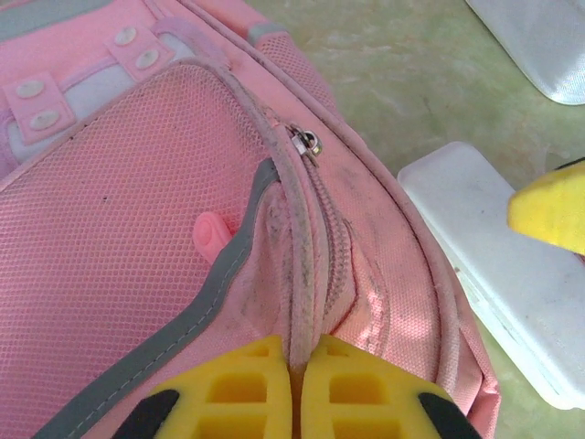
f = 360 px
Operator: Which one is closer to the lens, the spot at pixel (x=515, y=144) or the spot at pixel (x=449, y=19), in this image?
Robot: The spot at pixel (x=515, y=144)
Operator: Can you tell how far the spot at pixel (x=396, y=66) is from the camera? Report lengths in centimeters. Round it. Don't use digits.
Robot: Thirty-eight centimetres
Operator: The spot at pixel (x=24, y=317): more than 20 centimetres from the lens or not? Reply YES or NO.
Robot: NO
Operator: how far away is the spot at pixel (x=500, y=136) from the camera in this shot
Report lengths in centimeters. Round it. Don't use digits.
Robot: Thirty-six centimetres
Operator: From this vantage point, how far off is the spot at pixel (x=465, y=214)? Report lengths in centimeters. Round it. Don't use digits.
Robot: Twenty-seven centimetres
Operator: Tell me how far it is between the spot at pixel (x=396, y=66) and the spot at pixel (x=465, y=214). Report lengths in centimeters. Round it. Don't use digits.
Robot: Nineteen centimetres
Operator: How far do you reckon the spot at pixel (x=515, y=144) is from the spot at pixel (x=373, y=136)? Report lengths in centimeters. Round it. Don't use digits.
Robot: Fifteen centimetres
Operator: Please report the distance between the lens and the spot at pixel (x=373, y=136). Report lengths in centimeters. Round it. Don't use digits.
Robot: Thirty-three centimetres
